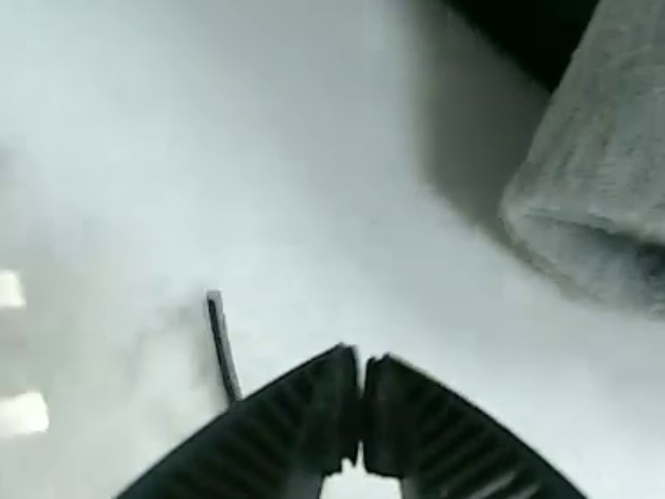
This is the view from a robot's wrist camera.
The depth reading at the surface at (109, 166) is 29.6 cm.
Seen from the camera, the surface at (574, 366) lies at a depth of 33.4 cm.
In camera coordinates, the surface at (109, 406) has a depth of 25.2 cm.
